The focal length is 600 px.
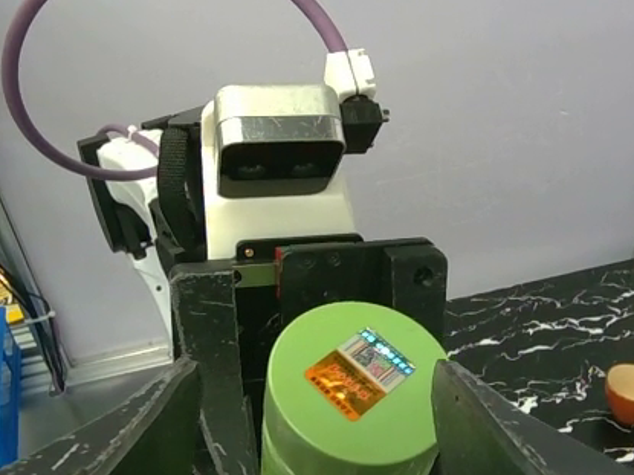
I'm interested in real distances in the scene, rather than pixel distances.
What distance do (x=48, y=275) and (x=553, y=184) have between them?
0.797m

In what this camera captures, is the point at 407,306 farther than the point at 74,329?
No

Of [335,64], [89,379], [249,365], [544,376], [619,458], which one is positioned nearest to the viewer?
[335,64]

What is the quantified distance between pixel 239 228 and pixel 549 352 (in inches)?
26.88

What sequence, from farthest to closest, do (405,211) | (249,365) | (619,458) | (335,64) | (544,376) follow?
(405,211), (544,376), (619,458), (249,365), (335,64)

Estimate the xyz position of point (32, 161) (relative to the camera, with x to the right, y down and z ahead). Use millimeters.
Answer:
(-359, -97, 754)

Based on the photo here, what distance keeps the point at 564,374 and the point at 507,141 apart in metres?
0.367

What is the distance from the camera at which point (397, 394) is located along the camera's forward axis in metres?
0.150

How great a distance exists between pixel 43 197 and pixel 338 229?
0.654 meters

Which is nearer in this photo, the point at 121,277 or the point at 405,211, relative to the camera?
the point at 121,277

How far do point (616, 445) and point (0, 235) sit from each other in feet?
2.472

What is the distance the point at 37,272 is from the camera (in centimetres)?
80.5

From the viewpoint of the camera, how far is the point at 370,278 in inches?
8.85

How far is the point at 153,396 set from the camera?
113 millimetres

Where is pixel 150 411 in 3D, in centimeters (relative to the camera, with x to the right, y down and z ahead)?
(-2.9, 3.0, 10.5)

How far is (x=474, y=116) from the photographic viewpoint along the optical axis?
895mm

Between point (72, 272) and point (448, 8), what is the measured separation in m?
0.629

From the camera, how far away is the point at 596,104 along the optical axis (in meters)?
0.925

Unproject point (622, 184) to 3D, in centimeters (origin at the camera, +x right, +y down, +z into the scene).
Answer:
(53.2, -9.3, 102.8)

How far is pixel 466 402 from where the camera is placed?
10.7 cm

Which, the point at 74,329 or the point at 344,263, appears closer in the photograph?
the point at 344,263

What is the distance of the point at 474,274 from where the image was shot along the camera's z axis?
1.064 meters

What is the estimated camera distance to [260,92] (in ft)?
0.622
